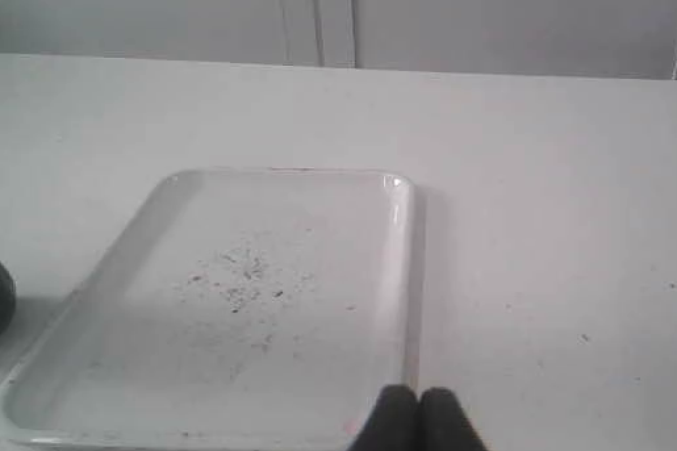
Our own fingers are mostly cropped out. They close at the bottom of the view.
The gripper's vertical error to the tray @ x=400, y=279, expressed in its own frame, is 3.1 inches down.
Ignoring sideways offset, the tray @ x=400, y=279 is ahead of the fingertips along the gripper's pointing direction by 10.8 inches.
